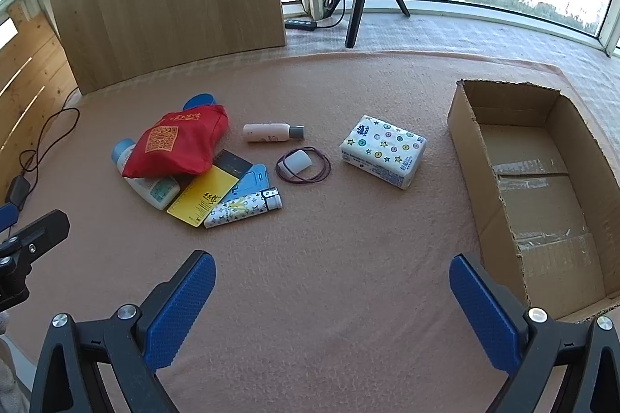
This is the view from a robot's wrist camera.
<question>Grasp planning: width of the box at (x=388, y=151)? No need to be exact.</question>
<answer>3 inches</answer>
